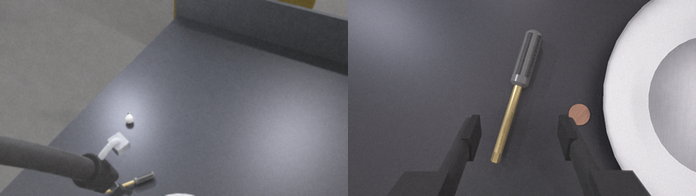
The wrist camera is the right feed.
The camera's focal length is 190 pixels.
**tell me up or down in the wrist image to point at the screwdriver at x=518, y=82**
Go up.

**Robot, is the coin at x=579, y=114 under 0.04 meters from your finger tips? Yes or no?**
No.

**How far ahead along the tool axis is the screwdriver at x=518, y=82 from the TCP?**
0.05 meters from the fingertips.

